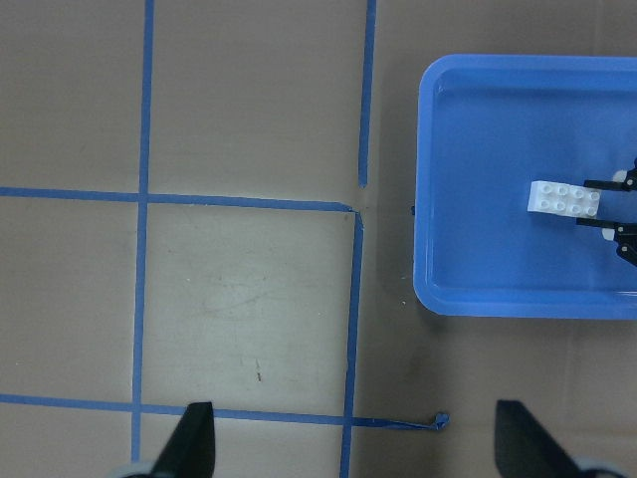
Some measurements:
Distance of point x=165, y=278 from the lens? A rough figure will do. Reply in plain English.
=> 0.52m from the camera.
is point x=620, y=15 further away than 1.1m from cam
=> No
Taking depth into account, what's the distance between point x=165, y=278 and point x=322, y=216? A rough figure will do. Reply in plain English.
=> ~0.19m
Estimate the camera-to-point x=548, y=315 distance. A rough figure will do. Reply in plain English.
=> Depth: 0.48m.
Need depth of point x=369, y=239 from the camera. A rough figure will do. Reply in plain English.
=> 0.51m from the camera.
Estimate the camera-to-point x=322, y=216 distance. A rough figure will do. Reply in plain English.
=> The depth is 0.51m.
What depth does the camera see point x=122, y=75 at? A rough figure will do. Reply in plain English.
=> Estimated at 0.51m.
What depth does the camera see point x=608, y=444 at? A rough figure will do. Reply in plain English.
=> Looks like 0.51m.
